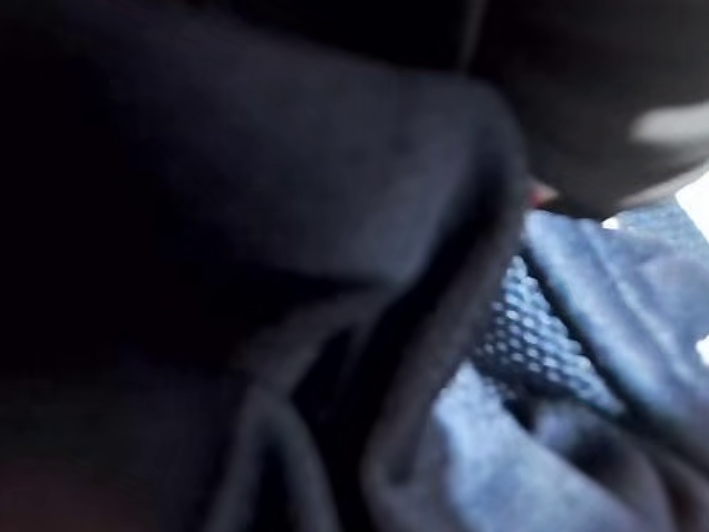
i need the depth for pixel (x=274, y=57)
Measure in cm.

6.9 centimeters

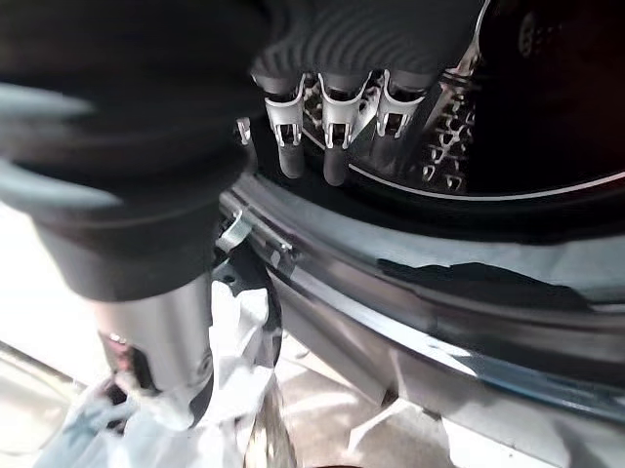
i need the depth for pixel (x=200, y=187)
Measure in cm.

6.0 centimeters

